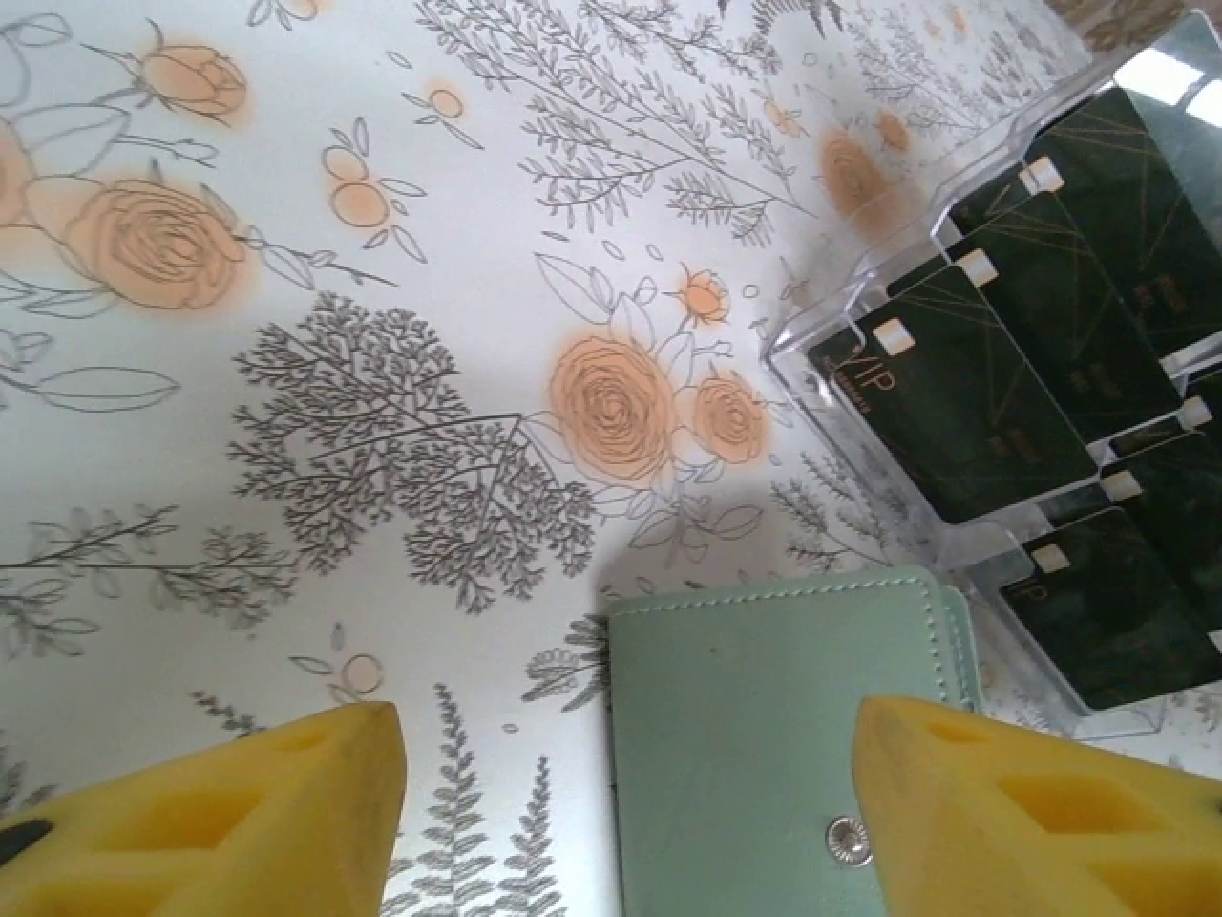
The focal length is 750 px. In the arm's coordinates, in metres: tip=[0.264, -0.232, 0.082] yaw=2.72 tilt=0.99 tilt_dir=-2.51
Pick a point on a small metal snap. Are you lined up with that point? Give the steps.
Small metal snap: pixel (833, 833)
Going straight down, the gripper lands at: (420, 735)
Gap right in the image: about 0.066 m
Gap up in the image: about -0.018 m
Image right, in the arm's axes = (cos(yaw), sin(yaw)) = (cos(2.72), sin(2.72)) = (-0.912, 0.409)
Image up, in the arm's axes = (-sin(yaw), cos(yaw)) = (-0.409, -0.912)
Move = gap right * image right + gap up * image up = 0.066 * (-0.912, 0.409) + (-0.018) * (-0.409, -0.912) = (-0.053, 0.043) m
Goal = tip + move = (0.264, -0.232) + (-0.053, 0.043) = (0.211, -0.189) m
Distance to move = sqrt((-0.053)^2 + 0.043^2) = 0.068 m
Lined up (within 0.02 m)? 0.068 >= 0.02, so no
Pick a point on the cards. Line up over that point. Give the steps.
Cards: pixel (993, 363)
Going straight down, the gripper lands at: (420, 735)
Gap right in the image: about 0.151 m
Gap up in the image: about 0.105 m
Image right, in the arm's axes = (cos(yaw), sin(yaw)) = (cos(2.72), sin(2.72)) = (-0.912, 0.409)
Image up, in the arm's axes = (-sin(yaw), cos(yaw)) = (-0.409, -0.912)
Move = gap right * image right + gap up * image up = 0.151 * (-0.912, 0.409) + 0.105 * (-0.409, -0.912) = (-0.181, -0.034) m
Goal = tip + move = (0.264, -0.232) + (-0.181, -0.034) = (0.083, -0.266) m
Distance to move = sqrt((-0.181)^2 + (-0.034)^2) = 0.184 m
Lined up to begin with (within 0.02 m)? 0.184 >= 0.02, so no
